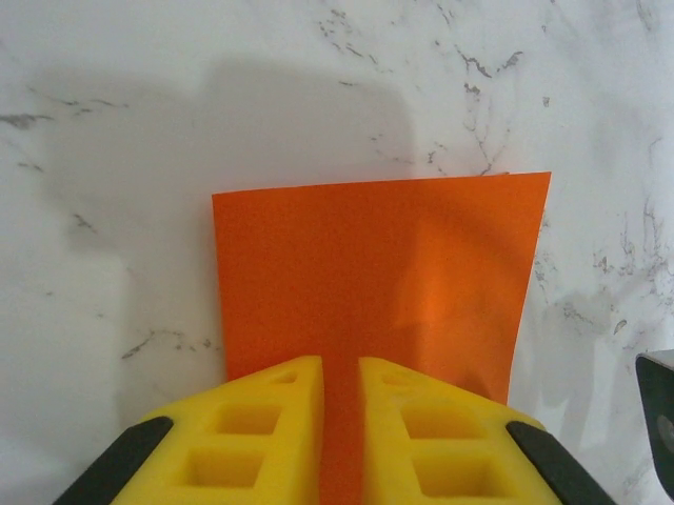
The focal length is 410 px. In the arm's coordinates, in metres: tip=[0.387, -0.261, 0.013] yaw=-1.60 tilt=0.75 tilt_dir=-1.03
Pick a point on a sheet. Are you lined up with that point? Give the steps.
Sheet: at (379, 264)
Where the gripper would land, going straight down: (335, 376)
Gap right in the image ≈ 0.012 m
Gap up in the image ≈ 0.025 m
Image right, in the arm's axes = (cos(yaw), sin(yaw)) = (cos(-1.60), sin(-1.60)) = (-0.029, -1.000)
Image up, in the arm's axes = (-sin(yaw), cos(yaw)) = (1.000, -0.029)
Move = gap right · image right + gap up · image up = 0.012 · (-0.029, -1.000) + 0.025 · (1.000, -0.029) = (0.025, -0.013) m
New position = tip + move = (0.387, -0.261) + (0.025, -0.013) = (0.412, -0.274) m
Length of the move = √(0.025² + (-0.013)²) = 0.028 m
Lined up (within 0.02 m)? 0.028 ≥ 0.02, so no
